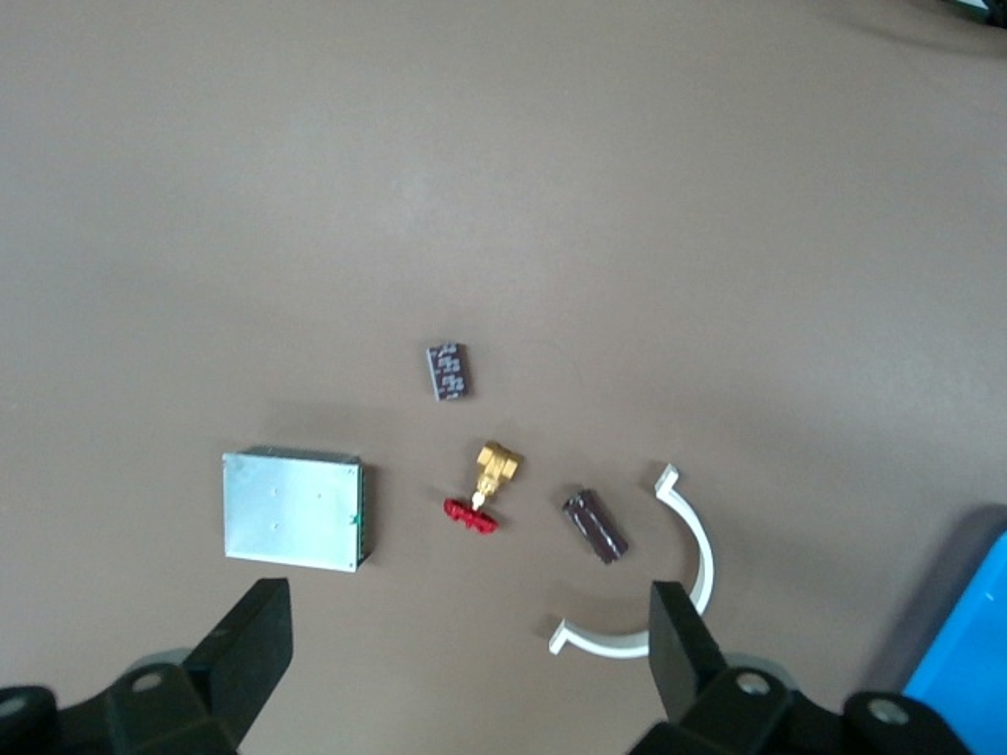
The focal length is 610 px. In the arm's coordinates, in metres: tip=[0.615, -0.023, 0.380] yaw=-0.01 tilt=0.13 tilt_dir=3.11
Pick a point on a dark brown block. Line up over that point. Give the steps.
Dark brown block: pixel (595, 526)
Where the gripper would land: (554, 416)
Offset right in the picture: about 0.035 m
Offset up in the picture: about -0.094 m
Picture right, in the arm's axes = (cos(yaw), sin(yaw)) = (cos(-0.01), sin(-0.01)) = (1.000, -0.010)
Picture up, in the arm's axes = (-sin(yaw), cos(yaw)) = (0.010, 1.000)
Move = offset right * picture right + offset up * picture up = 0.035 * (1.000, -0.010) + (-0.094) * (0.010, 1.000) = (0.034, -0.094) m
New position = tip + move = (0.615, -0.023) + (0.034, -0.094) = (0.649, -0.117) m
Length of the move = sqrt(0.034^2 + (-0.094)^2) = 0.100 m
Lined up already (within 0.02 m)? 0.100 >= 0.02, so no
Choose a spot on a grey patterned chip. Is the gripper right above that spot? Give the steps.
Grey patterned chip: pixel (450, 371)
Where the gripper would land: (554, 416)
Offset right in the picture: about -0.087 m
Offset up in the picture: about 0.042 m
Picture right, in the arm's axes = (cos(yaw), sin(yaw)) = (cos(-0.01), sin(-0.01)) = (1.000, -0.010)
Picture up, in the arm's axes = (-sin(yaw), cos(yaw)) = (0.010, 1.000)
Move = offset right * picture right + offset up * picture up = -0.087 * (1.000, -0.010) + 0.042 * (0.010, 1.000) = (-0.087, 0.043) m
New position = tip + move = (0.615, -0.023) + (-0.087, 0.043) = (0.528, 0.020) m
Length of the move = sqrt((-0.087)^2 + 0.043^2) = 0.097 m
Lined up (within 0.02 m)? 0.097 >= 0.02, so no
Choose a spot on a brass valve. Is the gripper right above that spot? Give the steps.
Brass valve: pixel (485, 488)
Where the gripper would land: (554, 416)
Offset right in the picture: about -0.059 m
Offset up in the picture: about -0.060 m
Picture right, in the arm's axes = (cos(yaw), sin(yaw)) = (cos(-0.01), sin(-0.01)) = (1.000, -0.010)
Picture up, in the arm's axes = (-sin(yaw), cos(yaw)) = (0.010, 1.000)
Move = offset right * picture right + offset up * picture up = -0.059 * (1.000, -0.010) + (-0.060) * (0.010, 1.000) = (-0.060, -0.059) m
New position = tip + move = (0.615, -0.023) + (-0.060, -0.059) = (0.555, -0.082) m
Length of the move = sqrt((-0.060)^2 + (-0.059)^2) = 0.084 m
Lined up (within 0.02 m)? 0.084 >= 0.02, so no
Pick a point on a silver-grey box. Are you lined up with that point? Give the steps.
Silver-grey box: pixel (295, 508)
Where the gripper would land: (554, 416)
Offset right in the picture: about -0.234 m
Offset up in the picture: about -0.079 m
Picture right, in the arm's axes = (cos(yaw), sin(yaw)) = (cos(-0.01), sin(-0.01)) = (1.000, -0.010)
Picture up, in the arm's axes = (-sin(yaw), cos(yaw)) = (0.010, 1.000)
Move = offset right * picture right + offset up * picture up = -0.234 * (1.000, -0.010) + (-0.079) * (0.010, 1.000) = (-0.235, -0.077) m
New position = tip + move = (0.615, -0.023) + (-0.235, -0.077) = (0.380, -0.100) m
Length of the move = sqrt((-0.235)^2 + (-0.077)^2) = 0.247 m
Lined up (within 0.02 m)? 0.247 >= 0.02, so no
